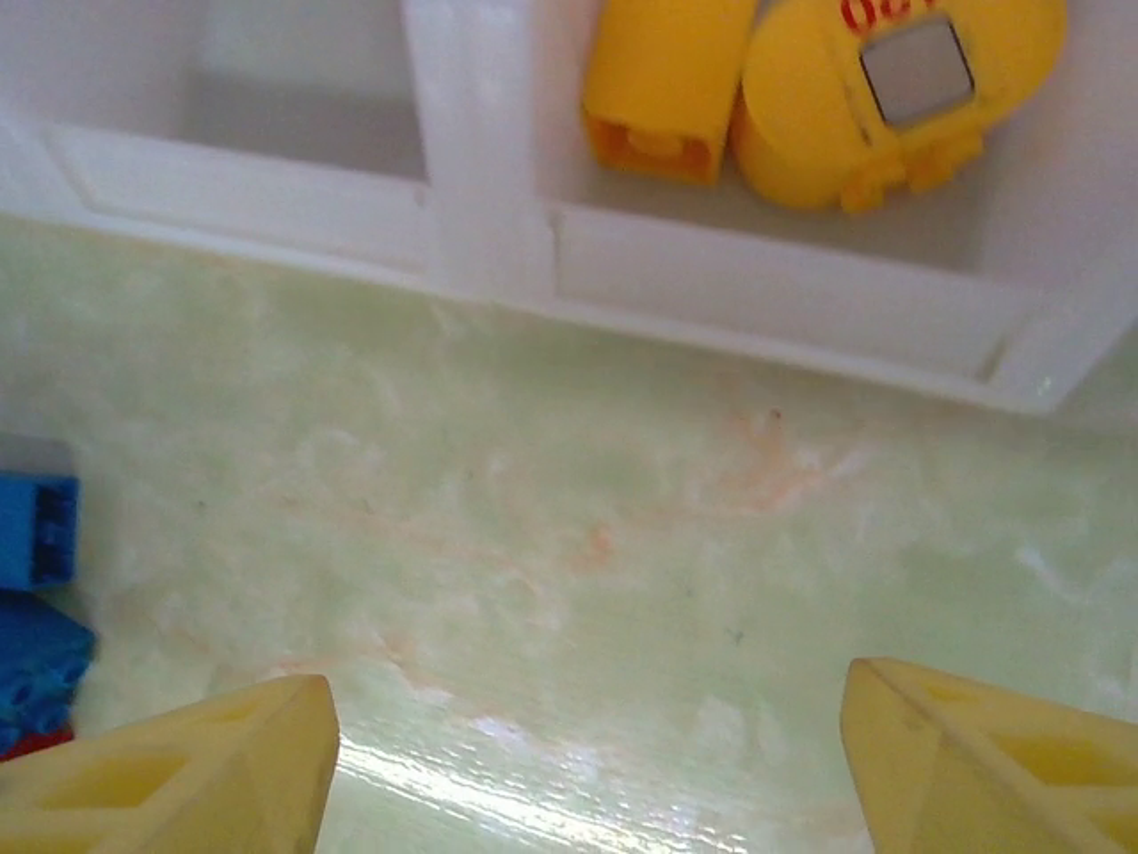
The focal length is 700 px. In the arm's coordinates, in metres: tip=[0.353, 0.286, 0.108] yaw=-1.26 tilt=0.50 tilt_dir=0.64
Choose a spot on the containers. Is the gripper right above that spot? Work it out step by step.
Containers: at (477, 178)
Spot straight below the gripper: (646, 578)
Error right in the image ≈ -0.025 m
Error up in the image ≈ 0.087 m
Image right, in the arm's axes = (cos(yaw), sin(yaw)) = (cos(-1.26), sin(-1.26)) = (0.306, -0.952)
Image up, in the arm's axes = (-sin(yaw), cos(yaw)) = (0.952, 0.306)
Move = error right × image right + error up × image up = -0.025 × (0.306, -0.952) + 0.087 × (0.952, 0.306) = (0.075, 0.050) m
Goal = tip + move = (0.353, 0.286) + (0.075, 0.050) = (0.428, 0.336) m
Distance to move = √(0.075² + 0.050²) = 0.090 m
Lined up (within 0.02 m)? 0.090 ≥ 0.02, so no
